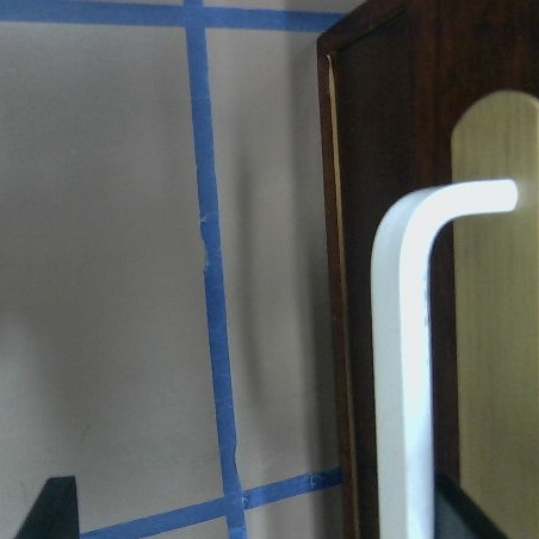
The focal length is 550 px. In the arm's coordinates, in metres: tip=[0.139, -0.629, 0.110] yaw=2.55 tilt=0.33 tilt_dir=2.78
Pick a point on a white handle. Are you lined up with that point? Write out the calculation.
White handle: pixel (409, 227)
Going straight down, the gripper lands at: (152, 399)
Error right in the picture ≈ 0.034 m
Error up in the picture ≈ 0.073 m
Picture right, in the arm's axes = (cos(yaw), sin(yaw)) = (cos(2.55), sin(2.55)) = (-0.830, 0.558)
Picture up, in the arm's axes = (-sin(yaw), cos(yaw)) = (-0.558, -0.830)
Move = error right × picture right + error up × picture up = 0.034 × (-0.830, 0.558) + 0.073 × (-0.558, -0.830) = (-0.069, -0.042) m
Goal = tip + move = (0.139, -0.629) + (-0.069, -0.042) = (0.070, -0.671) m
Length of the move = √((-0.069)² + (-0.042)²) = 0.081 m
Lined up (within 0.02 m)? 0.081 ≥ 0.02, so no
